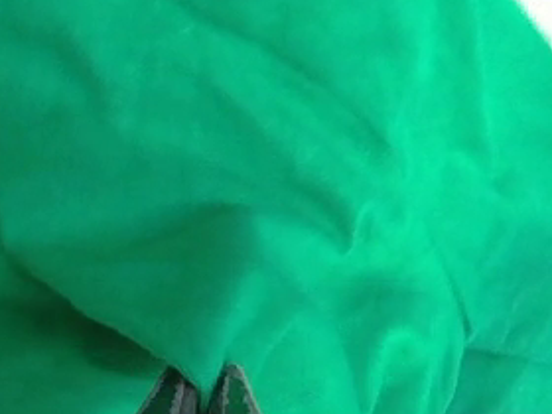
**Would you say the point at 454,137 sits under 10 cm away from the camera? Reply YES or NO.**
NO

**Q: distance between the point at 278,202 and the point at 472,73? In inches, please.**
About 3.5 in apart.

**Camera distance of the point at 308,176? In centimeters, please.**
Its depth is about 21.8 cm.

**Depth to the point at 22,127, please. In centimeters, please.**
Approximately 17.3 cm.

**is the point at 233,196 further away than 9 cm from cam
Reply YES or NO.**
YES

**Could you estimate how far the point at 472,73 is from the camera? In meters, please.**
Somewhere near 0.258 m.

